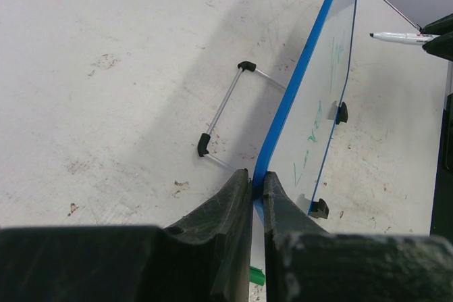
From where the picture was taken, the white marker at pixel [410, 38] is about 259 millimeters away.
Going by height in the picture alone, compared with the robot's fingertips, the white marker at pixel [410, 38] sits higher.
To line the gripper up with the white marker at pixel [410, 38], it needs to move 132 millimeters to the right.
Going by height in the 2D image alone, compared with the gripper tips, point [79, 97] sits higher.
